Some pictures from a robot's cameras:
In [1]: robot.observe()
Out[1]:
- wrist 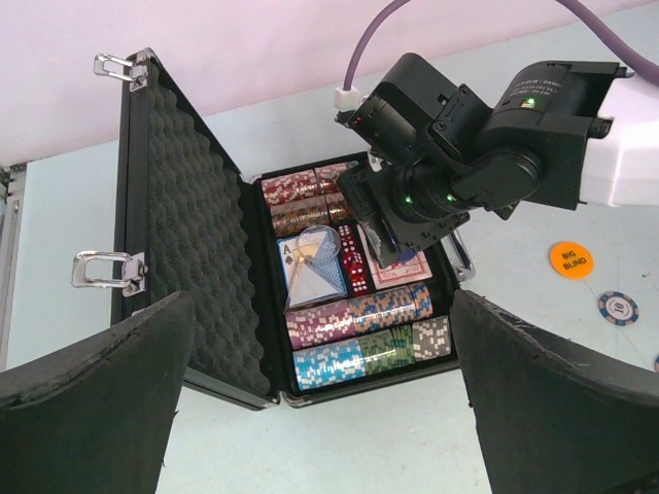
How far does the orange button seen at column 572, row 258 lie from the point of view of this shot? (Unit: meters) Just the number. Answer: 0.524
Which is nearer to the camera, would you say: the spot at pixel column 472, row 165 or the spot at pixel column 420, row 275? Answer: spot at pixel column 472, row 165
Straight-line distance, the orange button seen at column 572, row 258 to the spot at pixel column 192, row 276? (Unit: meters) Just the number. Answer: 0.431
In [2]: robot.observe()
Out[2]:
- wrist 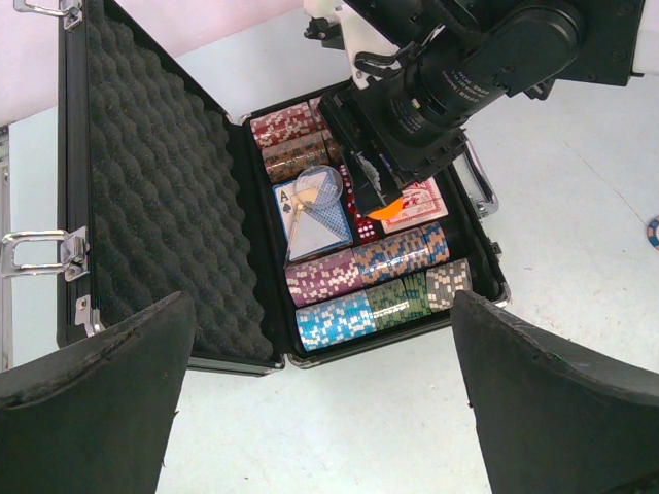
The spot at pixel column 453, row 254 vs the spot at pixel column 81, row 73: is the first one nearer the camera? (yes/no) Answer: No
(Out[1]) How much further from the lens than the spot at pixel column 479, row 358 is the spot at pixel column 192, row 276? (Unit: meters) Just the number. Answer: 0.247
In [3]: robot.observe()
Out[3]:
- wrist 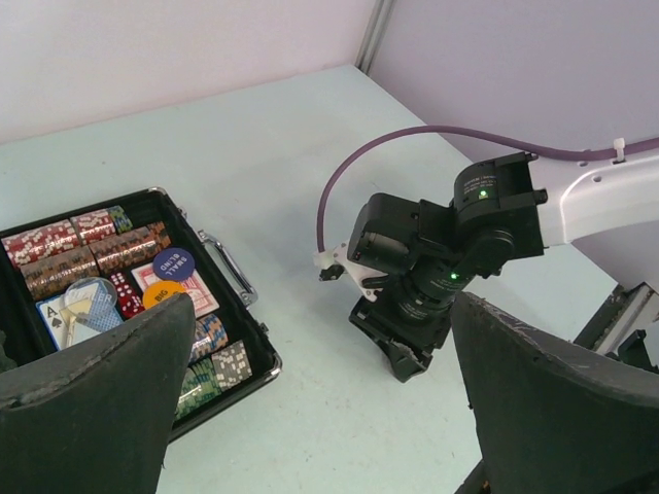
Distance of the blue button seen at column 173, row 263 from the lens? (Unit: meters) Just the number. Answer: 0.524
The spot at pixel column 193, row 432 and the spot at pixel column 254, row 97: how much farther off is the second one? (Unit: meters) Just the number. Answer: 0.381
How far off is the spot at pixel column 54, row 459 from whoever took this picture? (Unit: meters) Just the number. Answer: 0.073
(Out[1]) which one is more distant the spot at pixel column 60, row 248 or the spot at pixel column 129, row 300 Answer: spot at pixel column 60, row 248
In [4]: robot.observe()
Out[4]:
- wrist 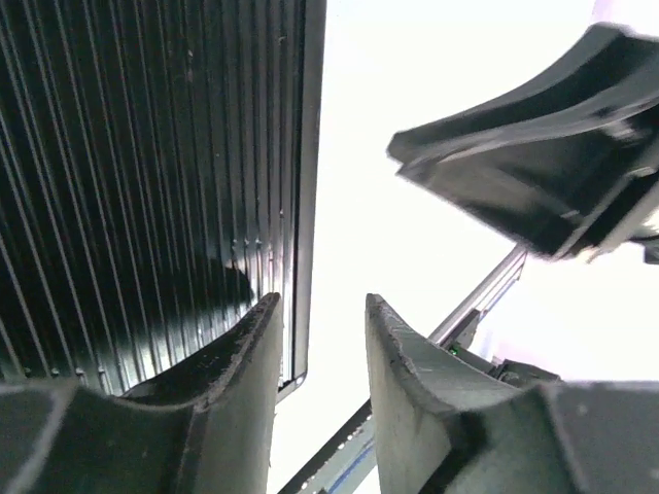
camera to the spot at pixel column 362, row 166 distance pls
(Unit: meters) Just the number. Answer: 0.290
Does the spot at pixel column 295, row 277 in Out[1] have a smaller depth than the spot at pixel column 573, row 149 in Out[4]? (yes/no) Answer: No
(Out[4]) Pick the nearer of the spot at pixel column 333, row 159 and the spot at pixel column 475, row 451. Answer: spot at pixel column 475, row 451
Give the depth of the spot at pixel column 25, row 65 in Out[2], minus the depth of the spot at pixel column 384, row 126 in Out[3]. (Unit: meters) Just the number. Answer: -0.300
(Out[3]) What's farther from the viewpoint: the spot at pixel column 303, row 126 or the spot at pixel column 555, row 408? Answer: spot at pixel column 303, row 126
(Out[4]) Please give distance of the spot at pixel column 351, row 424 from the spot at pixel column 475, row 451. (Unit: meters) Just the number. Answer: 0.432
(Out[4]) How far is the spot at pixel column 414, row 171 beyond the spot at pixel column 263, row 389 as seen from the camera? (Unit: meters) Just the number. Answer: 0.085
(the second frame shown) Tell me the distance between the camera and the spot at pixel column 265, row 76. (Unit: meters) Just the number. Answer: 0.583
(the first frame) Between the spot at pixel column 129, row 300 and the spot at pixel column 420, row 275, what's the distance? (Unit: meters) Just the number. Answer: 0.323
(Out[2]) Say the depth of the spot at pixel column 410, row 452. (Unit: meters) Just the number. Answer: 0.386
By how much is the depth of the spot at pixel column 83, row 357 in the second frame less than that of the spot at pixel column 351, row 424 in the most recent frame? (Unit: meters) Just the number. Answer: 0.359
